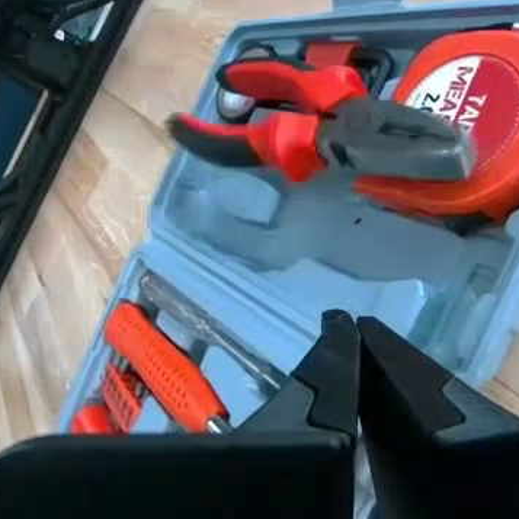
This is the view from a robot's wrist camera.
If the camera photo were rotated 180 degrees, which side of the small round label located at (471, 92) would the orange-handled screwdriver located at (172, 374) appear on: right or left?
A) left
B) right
B
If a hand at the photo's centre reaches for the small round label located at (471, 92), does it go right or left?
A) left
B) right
B
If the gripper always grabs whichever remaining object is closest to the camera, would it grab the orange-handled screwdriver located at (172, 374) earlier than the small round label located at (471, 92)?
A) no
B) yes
A
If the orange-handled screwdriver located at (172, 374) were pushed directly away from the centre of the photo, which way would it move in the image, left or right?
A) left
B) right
A
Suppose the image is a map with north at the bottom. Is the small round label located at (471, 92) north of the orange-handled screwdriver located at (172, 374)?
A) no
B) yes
A
